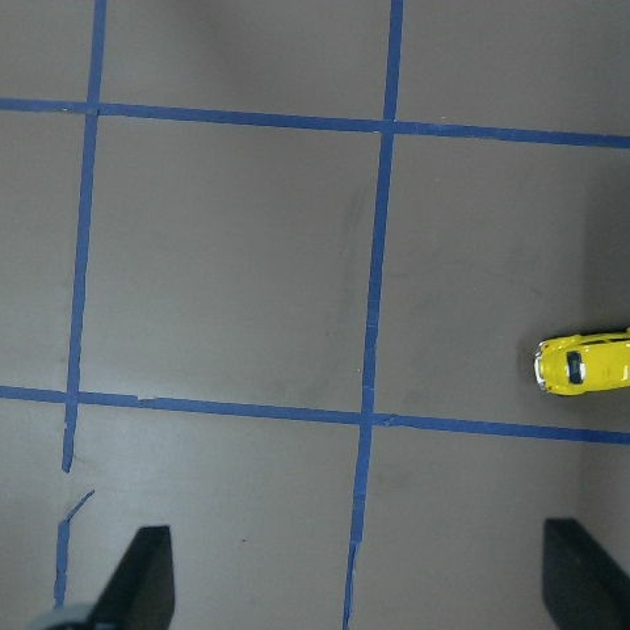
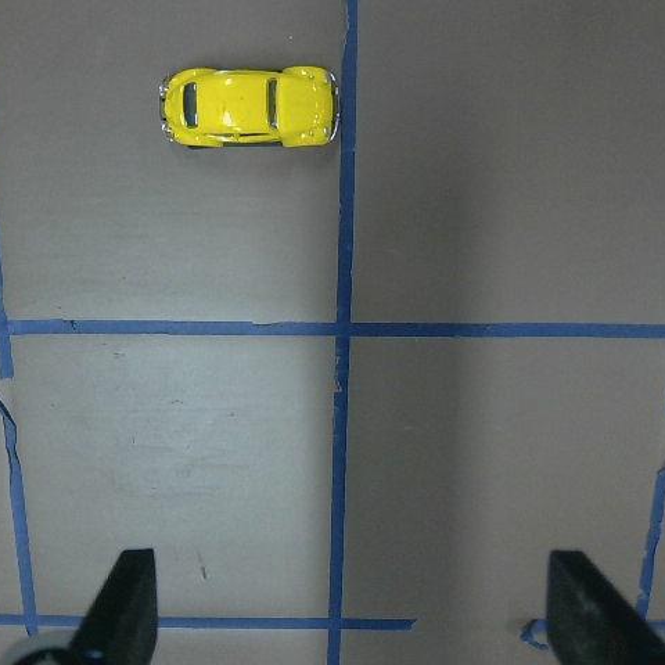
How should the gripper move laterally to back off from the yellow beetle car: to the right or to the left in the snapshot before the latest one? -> left
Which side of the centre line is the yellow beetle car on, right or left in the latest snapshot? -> left
